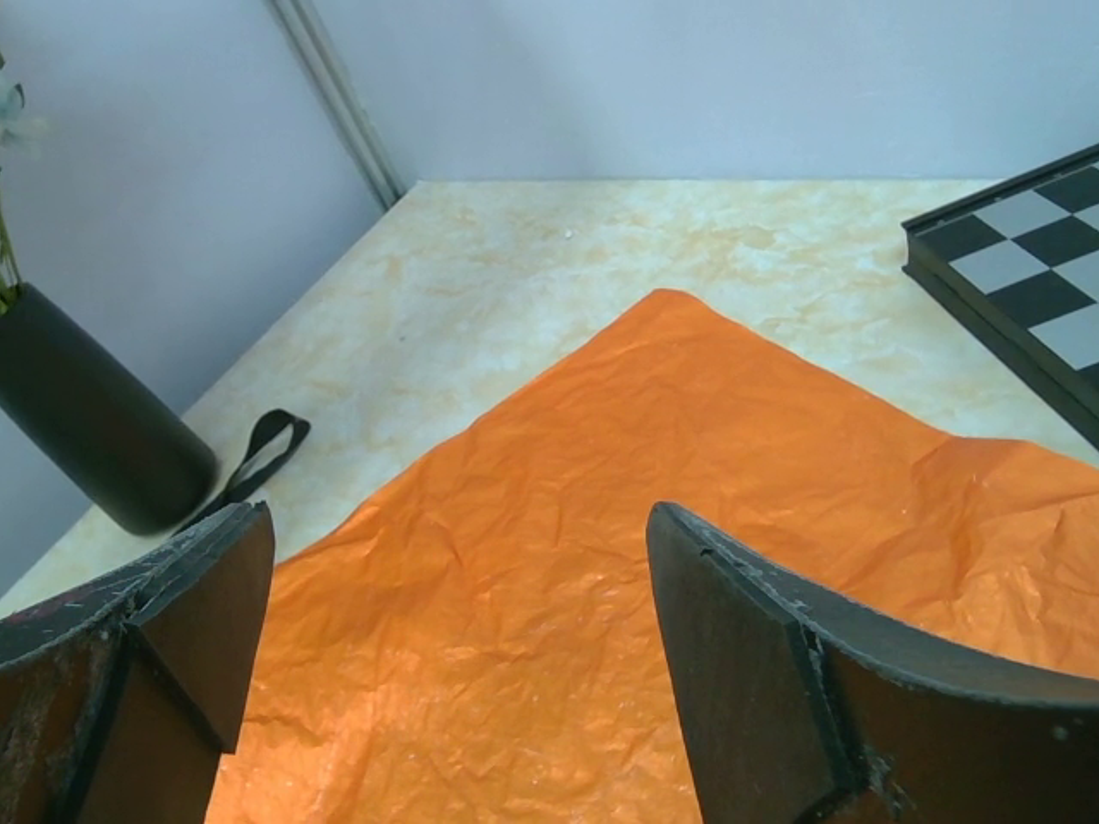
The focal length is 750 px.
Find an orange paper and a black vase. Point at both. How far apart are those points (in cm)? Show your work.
Orange paper: pixel (461, 685), depth: about 41.5 cm
Black vase: pixel (117, 442), depth: about 57.5 cm
Difference in the image plane: about 30.0 cm
Depth difference = 57.5 - 41.5 = 16.0 cm
Total distance = sqrt(difference in the image plane^2 + depth difference^2) = sqrt(30.0^2 + 16.0^2) = 34.0 cm
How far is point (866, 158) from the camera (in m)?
0.577
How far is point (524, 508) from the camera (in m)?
0.490
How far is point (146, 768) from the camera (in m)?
0.092
